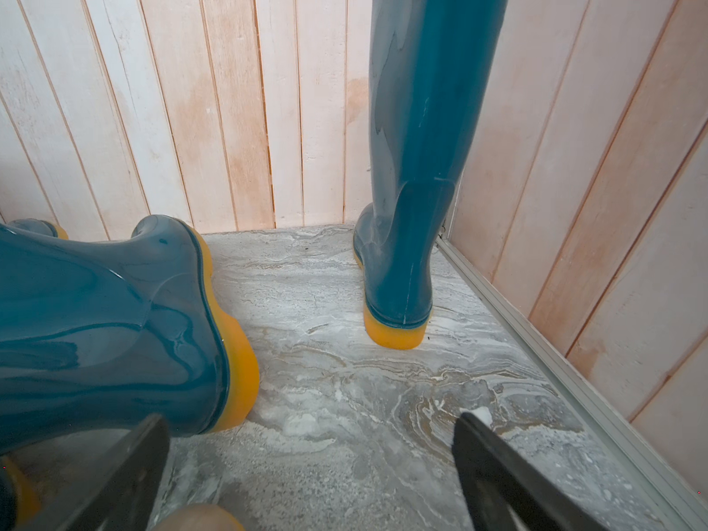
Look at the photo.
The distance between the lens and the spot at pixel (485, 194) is 44.8 centimetres.
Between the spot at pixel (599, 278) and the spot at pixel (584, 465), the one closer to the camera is the spot at pixel (584, 465).
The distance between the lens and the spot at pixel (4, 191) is 37.8 centimetres.
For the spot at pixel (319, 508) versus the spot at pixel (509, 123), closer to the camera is the spot at pixel (319, 508).
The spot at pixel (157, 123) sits 38.9 centimetres from the camera.
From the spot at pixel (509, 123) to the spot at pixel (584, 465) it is 33.8 centimetres.
